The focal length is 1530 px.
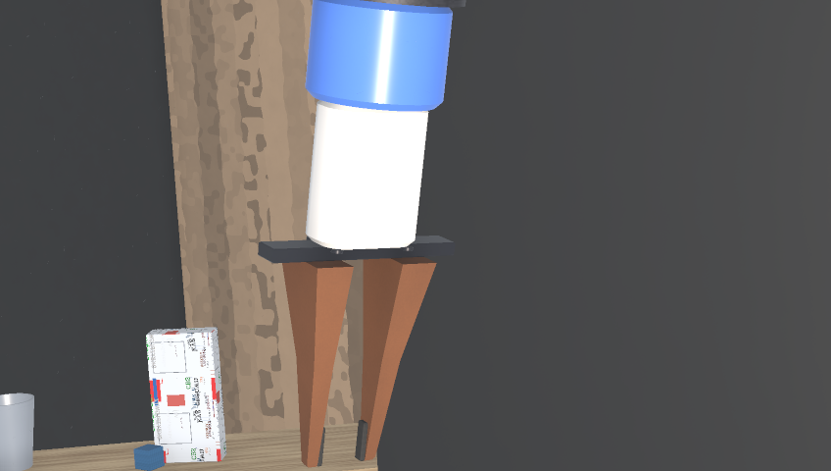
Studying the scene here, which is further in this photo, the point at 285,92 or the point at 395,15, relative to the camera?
the point at 285,92

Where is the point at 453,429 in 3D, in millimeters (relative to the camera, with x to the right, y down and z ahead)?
(19, 98, 773)

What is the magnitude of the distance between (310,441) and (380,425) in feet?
0.113

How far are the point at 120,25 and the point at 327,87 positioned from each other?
11.580 ft

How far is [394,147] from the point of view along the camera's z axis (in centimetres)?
62.4

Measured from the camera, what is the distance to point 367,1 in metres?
0.596

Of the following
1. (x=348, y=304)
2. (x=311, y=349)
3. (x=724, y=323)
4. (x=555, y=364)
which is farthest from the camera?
(x=348, y=304)

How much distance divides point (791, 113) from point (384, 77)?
185 mm

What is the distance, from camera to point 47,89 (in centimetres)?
384.4

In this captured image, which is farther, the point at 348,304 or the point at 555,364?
the point at 348,304

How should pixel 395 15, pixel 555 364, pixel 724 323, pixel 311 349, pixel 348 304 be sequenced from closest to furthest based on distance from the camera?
pixel 395 15 < pixel 311 349 < pixel 724 323 < pixel 555 364 < pixel 348 304

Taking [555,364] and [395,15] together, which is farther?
[555,364]

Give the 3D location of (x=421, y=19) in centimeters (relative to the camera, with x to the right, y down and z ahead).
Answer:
(0.2, -8.5, 59.9)

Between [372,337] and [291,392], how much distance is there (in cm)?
341.4

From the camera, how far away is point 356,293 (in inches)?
151.54

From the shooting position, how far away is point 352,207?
620 mm

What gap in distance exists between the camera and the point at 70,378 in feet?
12.919

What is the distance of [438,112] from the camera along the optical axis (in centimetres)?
75.1

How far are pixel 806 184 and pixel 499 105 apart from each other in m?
0.153

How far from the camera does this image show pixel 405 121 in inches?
24.55

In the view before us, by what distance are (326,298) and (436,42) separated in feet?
0.370

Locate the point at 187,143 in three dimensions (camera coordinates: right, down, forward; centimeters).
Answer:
(-61.9, -24.9, 414.7)

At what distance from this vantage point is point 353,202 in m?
0.620
